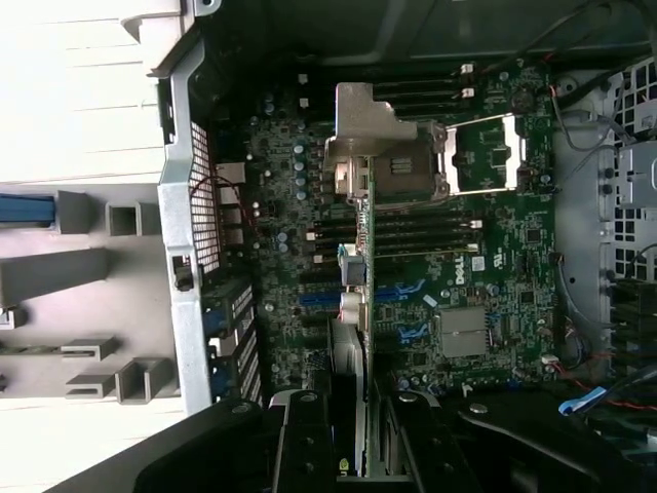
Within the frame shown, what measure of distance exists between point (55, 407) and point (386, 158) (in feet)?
1.332

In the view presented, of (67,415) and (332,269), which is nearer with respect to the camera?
(332,269)

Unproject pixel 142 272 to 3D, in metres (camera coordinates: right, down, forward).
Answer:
(-0.177, 0.020, 0.385)

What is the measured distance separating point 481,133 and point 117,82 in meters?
0.342

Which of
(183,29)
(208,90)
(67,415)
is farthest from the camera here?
(67,415)

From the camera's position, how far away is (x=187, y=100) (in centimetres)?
23.1

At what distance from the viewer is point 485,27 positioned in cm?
30.5

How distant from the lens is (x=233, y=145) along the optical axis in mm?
363

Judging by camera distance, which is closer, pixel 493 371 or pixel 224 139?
pixel 224 139

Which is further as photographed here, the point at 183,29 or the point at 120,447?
the point at 120,447

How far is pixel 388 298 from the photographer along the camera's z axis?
375 mm

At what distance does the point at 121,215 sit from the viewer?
352 millimetres

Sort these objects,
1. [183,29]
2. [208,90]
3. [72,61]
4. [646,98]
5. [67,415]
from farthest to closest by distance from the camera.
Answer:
1. [67,415]
2. [72,61]
3. [646,98]
4. [208,90]
5. [183,29]

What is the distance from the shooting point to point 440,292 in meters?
0.379

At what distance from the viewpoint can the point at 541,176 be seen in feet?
1.219

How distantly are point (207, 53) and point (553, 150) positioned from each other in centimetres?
31.4

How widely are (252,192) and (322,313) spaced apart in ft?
0.423

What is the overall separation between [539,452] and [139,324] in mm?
382

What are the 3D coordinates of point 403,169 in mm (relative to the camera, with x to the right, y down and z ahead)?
(70, -74, 367)

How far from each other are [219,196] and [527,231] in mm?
282

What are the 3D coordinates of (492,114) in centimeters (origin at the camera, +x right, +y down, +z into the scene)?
(15.1, -12.5, 36.7)

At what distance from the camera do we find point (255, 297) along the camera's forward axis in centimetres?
37.7

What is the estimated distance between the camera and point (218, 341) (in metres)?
0.270
